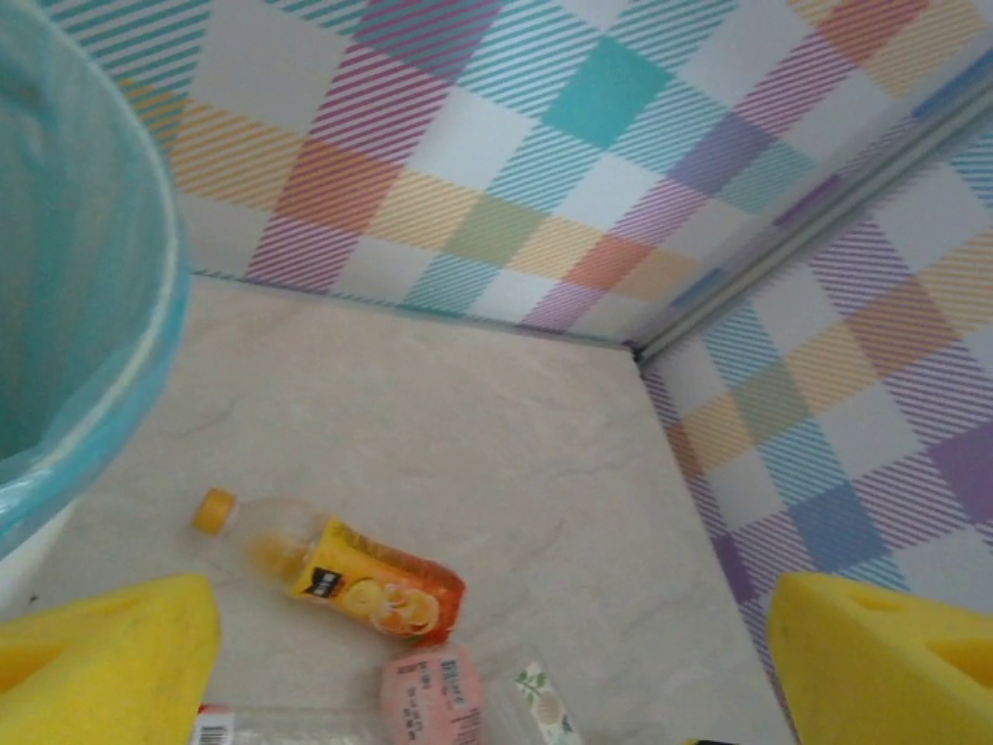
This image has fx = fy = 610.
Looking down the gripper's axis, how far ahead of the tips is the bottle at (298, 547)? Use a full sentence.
The gripper's remaining advance to be level with the bottle at (298, 547) is 26.1 cm.
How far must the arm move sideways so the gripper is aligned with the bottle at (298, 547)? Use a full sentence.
The lateral move that lines the hand up with the bottle at (298, 547) is 13.2 cm to the left.
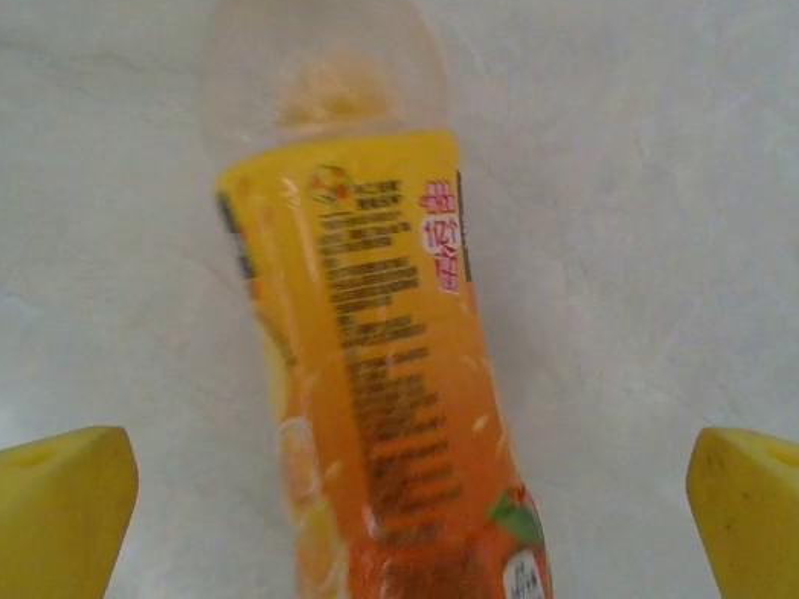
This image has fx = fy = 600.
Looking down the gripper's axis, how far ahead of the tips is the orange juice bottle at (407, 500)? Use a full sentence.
The gripper's remaining advance to be level with the orange juice bottle is 2.1 cm.
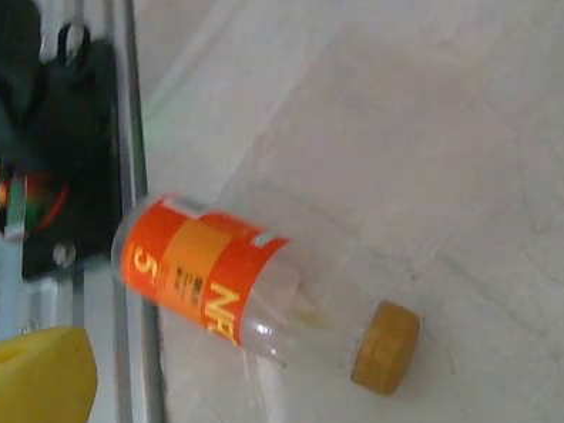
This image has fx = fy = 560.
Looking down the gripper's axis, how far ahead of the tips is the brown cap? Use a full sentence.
The gripper's remaining advance to be level with the brown cap is 11.7 cm.
